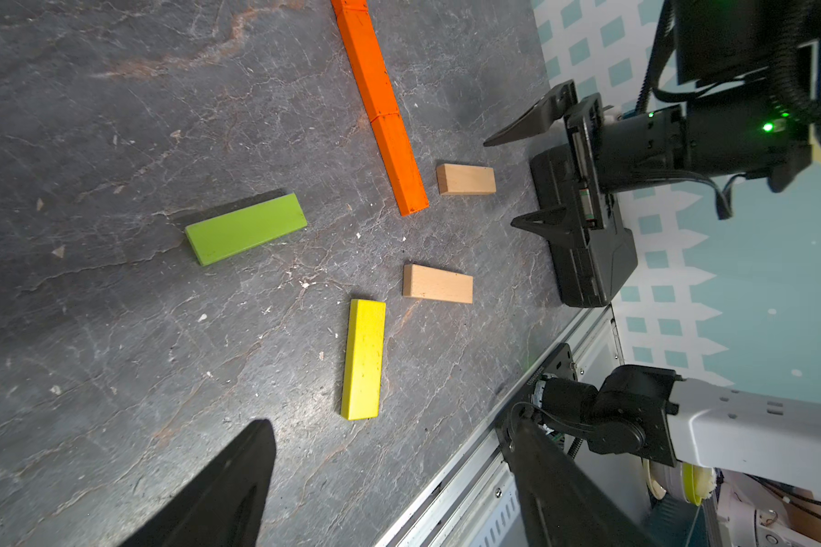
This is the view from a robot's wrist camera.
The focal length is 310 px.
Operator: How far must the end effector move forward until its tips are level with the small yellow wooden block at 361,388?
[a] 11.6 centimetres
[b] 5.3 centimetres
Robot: a
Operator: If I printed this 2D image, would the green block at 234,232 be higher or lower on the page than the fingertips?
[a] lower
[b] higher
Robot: b
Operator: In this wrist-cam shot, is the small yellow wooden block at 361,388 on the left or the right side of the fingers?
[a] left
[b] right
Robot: a
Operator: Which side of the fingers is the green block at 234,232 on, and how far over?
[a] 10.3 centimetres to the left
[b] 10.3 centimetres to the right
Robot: a
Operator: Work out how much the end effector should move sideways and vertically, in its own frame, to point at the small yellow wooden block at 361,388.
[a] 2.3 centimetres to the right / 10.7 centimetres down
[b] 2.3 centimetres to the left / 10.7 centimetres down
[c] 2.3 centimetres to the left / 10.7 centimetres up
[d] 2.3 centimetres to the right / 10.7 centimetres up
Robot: b
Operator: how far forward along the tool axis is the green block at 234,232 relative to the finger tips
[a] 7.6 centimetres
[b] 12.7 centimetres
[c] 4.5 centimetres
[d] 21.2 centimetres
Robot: b
